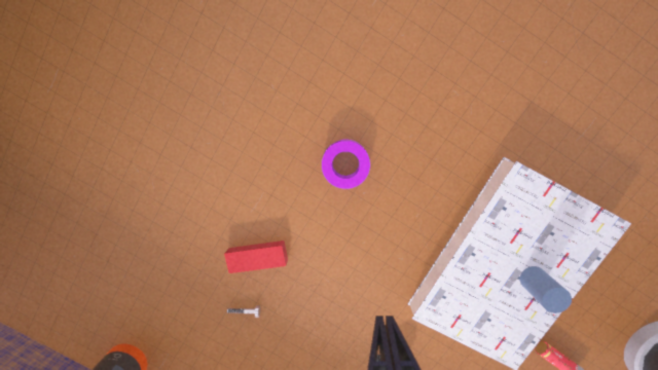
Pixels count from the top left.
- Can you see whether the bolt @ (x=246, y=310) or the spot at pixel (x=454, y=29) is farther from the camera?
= bolt @ (x=246, y=310)
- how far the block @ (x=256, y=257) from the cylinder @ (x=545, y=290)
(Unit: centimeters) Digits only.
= 32
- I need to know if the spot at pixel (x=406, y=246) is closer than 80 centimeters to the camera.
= yes
